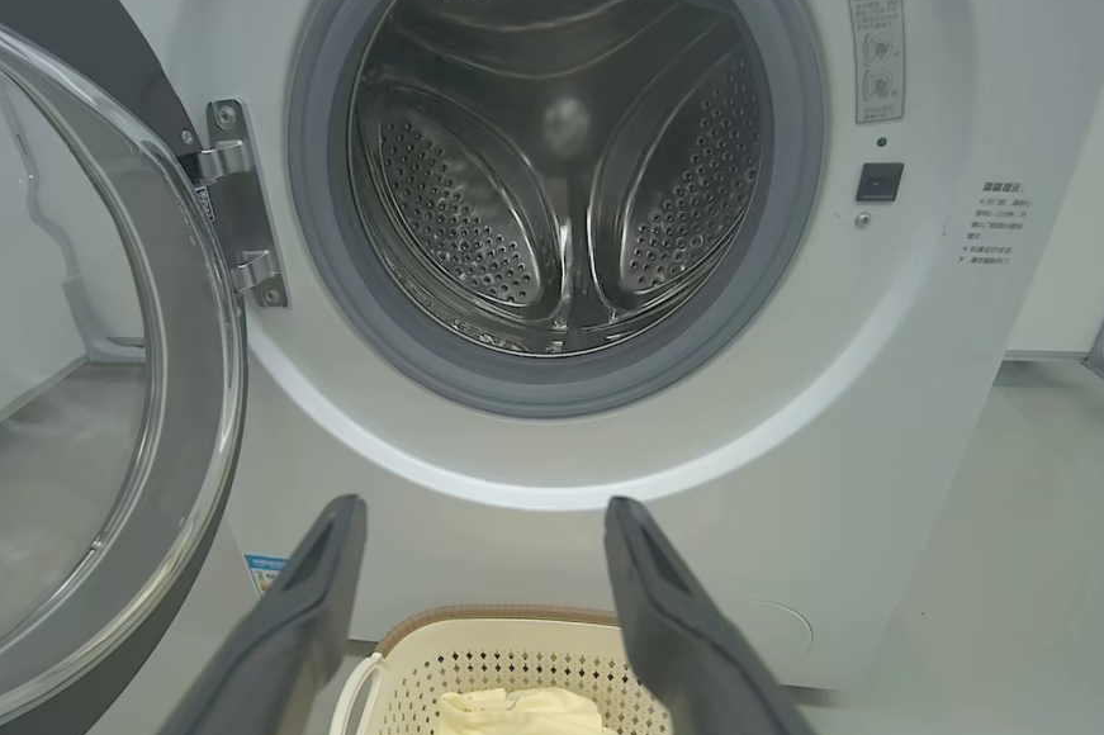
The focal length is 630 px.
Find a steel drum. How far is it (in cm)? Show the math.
Location: (562, 198)
Edges: (353, 169), (759, 169)
Apparent size = 759 - 353 = 406 px
Physical size ≈ 25.2 cm
Distance from the camera = focal length * physical size / apparent size = 630 * 25.2 / 406 = 39.1 cm
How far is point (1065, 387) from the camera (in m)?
1.02
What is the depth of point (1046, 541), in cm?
72.7
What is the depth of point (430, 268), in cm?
45.8
